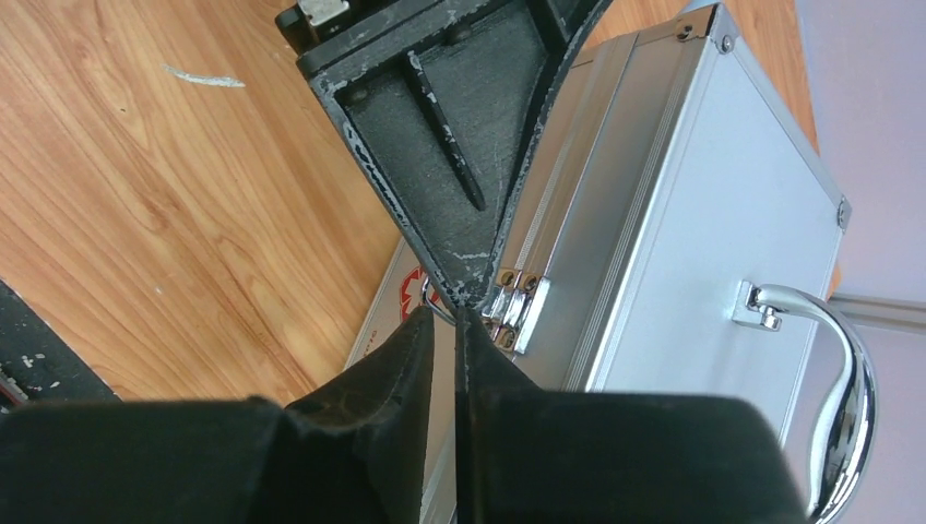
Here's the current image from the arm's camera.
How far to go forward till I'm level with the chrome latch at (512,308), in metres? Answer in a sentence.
The axial distance from the jaws to the chrome latch at (512,308) is 0.014 metres.
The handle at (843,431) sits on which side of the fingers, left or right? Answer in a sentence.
Relative to the end effector, the handle at (843,431) falls on the right.
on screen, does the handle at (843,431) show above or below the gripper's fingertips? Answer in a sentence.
In the picture, the handle at (843,431) is below the gripper's fingertips.
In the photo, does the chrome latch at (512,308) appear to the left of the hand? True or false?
False.
